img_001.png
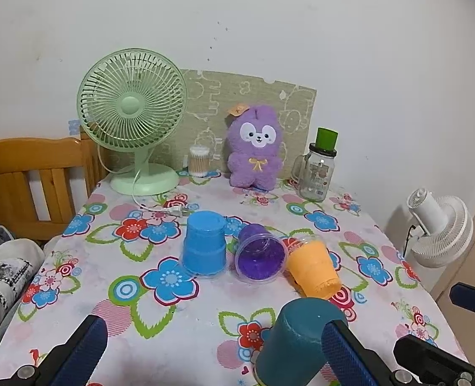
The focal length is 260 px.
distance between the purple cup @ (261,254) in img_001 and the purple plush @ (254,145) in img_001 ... 31.1 cm
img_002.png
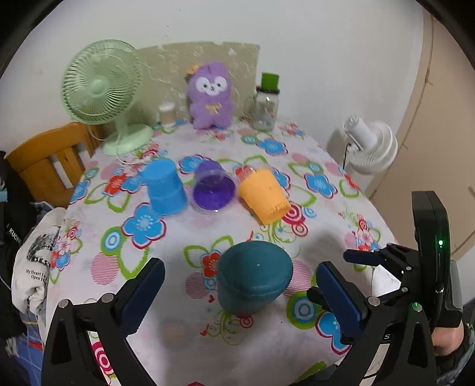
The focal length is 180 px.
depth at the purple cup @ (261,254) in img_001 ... 41.2 cm
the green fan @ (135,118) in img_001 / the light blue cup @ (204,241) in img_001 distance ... 28.2 cm
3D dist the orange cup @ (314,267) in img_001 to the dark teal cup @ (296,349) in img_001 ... 17.3 cm
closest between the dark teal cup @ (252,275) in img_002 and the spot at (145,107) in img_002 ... the dark teal cup @ (252,275) in img_002
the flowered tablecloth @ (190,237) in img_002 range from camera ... 27.4 cm
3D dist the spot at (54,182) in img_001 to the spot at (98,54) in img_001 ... 40.0 cm
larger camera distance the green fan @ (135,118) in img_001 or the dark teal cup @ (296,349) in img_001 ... the green fan
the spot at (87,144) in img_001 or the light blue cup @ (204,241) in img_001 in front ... the light blue cup @ (204,241) in img_001
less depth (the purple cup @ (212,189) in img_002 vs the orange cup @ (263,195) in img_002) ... the orange cup
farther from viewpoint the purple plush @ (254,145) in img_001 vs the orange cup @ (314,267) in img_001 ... the purple plush
